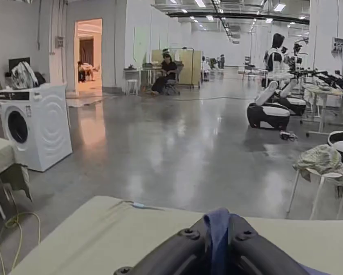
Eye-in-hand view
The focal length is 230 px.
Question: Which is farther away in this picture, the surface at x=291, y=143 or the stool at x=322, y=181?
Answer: The surface at x=291, y=143.

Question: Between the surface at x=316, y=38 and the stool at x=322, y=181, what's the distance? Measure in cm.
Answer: 500.1 cm.

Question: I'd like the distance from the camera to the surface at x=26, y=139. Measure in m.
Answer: 2.148 m.

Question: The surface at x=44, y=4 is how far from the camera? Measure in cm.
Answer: 588.5 cm.

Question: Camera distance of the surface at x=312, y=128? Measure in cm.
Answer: 352.6 cm.

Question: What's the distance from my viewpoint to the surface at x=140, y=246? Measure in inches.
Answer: 30.9 in.

